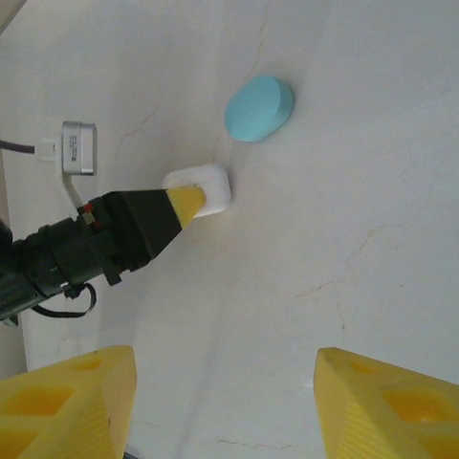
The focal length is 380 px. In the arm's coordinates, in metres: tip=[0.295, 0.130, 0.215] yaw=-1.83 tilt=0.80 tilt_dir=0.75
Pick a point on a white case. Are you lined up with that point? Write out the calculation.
White case: pixel (217, 188)
Going straight down, the gripper lands at: (425, 264)
Offset right in the image ≈ -0.165 m
Offset up in the image ≈ 0.052 m
Image right, in the arm's axes = (cos(yaw), sin(yaw)) = (cos(-1.83), sin(-1.83)) = (-0.256, -0.967)
Image up, in the arm's axes = (-sin(yaw), cos(yaw)) = (0.967, -0.256)
Move = offset right · image right + offset up · image up = -0.165 · (-0.256, -0.967) + 0.052 · (0.967, -0.256) = (0.093, 0.146) m
Goal = tip + move = (0.295, 0.130) + (0.093, 0.146) = (0.388, 0.276) m
Length of the move = √(0.093² + 0.146²) = 0.173 m
Lined up (within 0.02 m)? 0.173 ≥ 0.02, so no
